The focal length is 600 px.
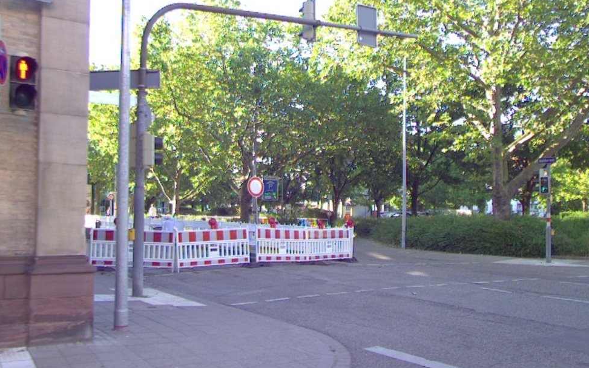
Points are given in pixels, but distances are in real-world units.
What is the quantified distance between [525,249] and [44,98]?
2030 cm

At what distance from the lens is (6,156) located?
20.5 ft

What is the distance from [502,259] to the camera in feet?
67.2

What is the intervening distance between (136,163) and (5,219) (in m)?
4.54

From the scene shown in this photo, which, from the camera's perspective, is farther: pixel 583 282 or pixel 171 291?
pixel 583 282

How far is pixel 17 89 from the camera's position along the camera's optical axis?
609 centimetres

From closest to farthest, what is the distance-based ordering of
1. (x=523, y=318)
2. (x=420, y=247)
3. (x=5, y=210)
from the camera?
(x=5, y=210), (x=523, y=318), (x=420, y=247)

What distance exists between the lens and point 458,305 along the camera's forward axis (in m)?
9.52

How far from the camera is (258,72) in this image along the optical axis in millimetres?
33461

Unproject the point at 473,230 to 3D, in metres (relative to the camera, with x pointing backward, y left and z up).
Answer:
(-24.24, -7.09, -1.78)

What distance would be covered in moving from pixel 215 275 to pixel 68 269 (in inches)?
278

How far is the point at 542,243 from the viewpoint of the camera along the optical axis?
70.3 ft

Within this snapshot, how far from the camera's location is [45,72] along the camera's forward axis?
6420 millimetres

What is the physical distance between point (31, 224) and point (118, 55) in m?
2.30

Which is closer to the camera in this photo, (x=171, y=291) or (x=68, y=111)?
(x=68, y=111)

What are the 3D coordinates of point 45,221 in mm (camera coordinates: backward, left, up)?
(-6399, 2757, -404)

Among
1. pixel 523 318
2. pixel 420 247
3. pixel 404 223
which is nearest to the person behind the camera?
pixel 523 318

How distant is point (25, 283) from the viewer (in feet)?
20.2

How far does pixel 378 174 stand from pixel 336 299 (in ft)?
138

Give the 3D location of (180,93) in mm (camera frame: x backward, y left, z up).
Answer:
(-38294, 7435, 5617)

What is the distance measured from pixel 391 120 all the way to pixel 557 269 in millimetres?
17376

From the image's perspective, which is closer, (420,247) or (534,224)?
(534,224)

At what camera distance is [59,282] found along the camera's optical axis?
6.35m
